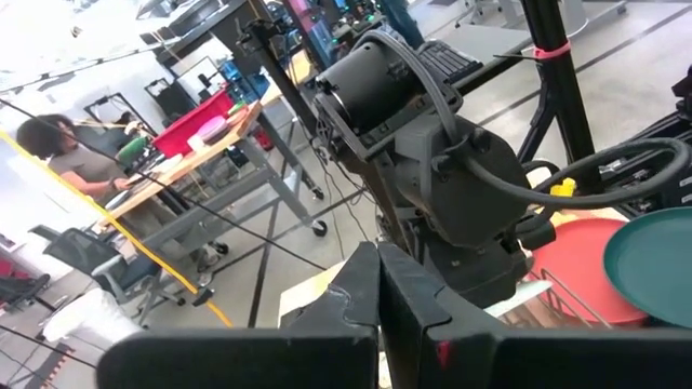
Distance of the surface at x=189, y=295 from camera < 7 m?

yes

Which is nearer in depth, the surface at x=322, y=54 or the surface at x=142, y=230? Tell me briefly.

The surface at x=322, y=54 is the nearer one.

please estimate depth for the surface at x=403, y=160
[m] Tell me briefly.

0.226 m from the camera.

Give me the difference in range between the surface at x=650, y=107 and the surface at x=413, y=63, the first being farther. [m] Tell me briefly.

My estimate is 1.707 m.

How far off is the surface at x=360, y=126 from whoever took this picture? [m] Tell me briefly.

It's 0.249 m away.

